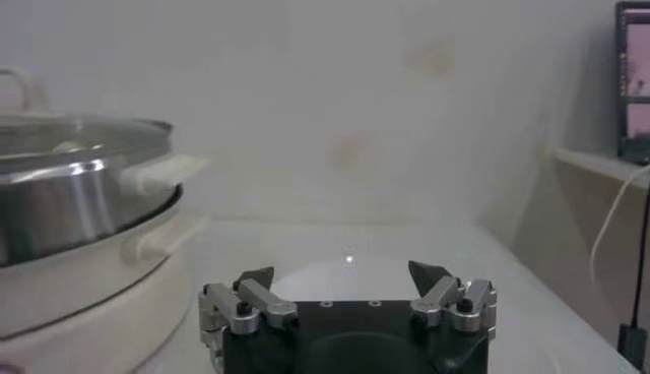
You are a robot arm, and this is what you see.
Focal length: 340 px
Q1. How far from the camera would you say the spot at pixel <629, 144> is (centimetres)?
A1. 55.2 cm

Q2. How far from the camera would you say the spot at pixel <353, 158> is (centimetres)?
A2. 64.9 cm

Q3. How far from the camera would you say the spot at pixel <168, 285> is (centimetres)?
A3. 35.1 cm

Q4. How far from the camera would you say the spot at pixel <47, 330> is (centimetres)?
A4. 25.7 cm

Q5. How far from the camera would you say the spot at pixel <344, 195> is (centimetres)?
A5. 67.2 cm

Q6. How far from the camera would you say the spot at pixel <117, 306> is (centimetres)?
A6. 29.3 cm

